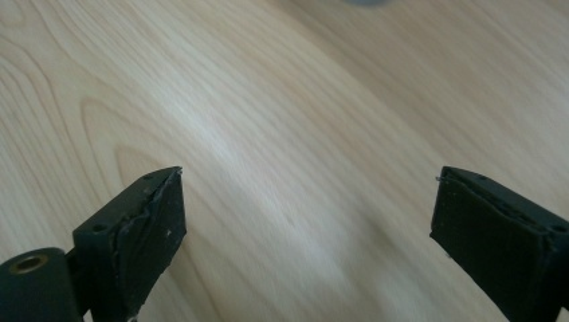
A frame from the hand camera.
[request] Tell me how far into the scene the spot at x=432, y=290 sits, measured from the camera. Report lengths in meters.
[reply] 0.114 meters, roughly.
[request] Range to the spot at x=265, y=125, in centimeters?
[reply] Estimated at 13.3 centimeters.
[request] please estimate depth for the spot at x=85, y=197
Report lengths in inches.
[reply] About 4.4 inches.
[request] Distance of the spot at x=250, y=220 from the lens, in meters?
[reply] Its depth is about 0.116 meters.
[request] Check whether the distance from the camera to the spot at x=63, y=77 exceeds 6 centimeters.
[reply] Yes.
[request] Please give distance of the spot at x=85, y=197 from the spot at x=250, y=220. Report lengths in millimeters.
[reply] About 64 millimeters, straight-line.
